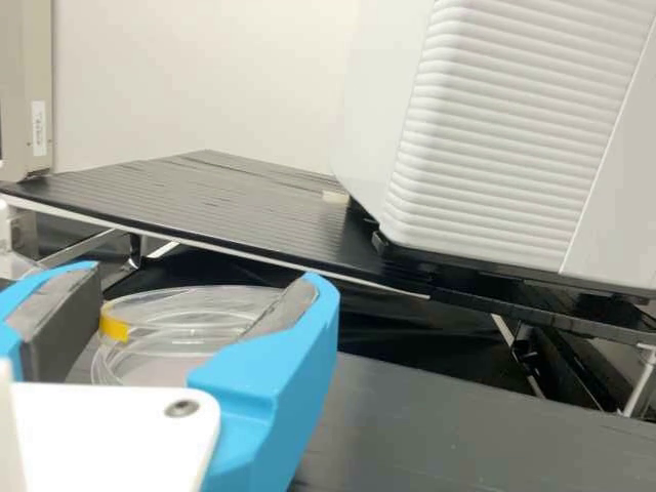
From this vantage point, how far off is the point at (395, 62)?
Roughly 14.8 in
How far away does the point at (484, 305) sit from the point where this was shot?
Roughly 15.1 in
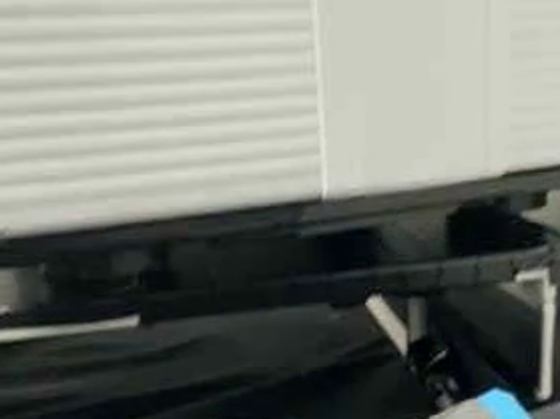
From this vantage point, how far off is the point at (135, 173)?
Roughly 12.7 in
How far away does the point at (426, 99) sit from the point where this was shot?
Roughly 13.6 in
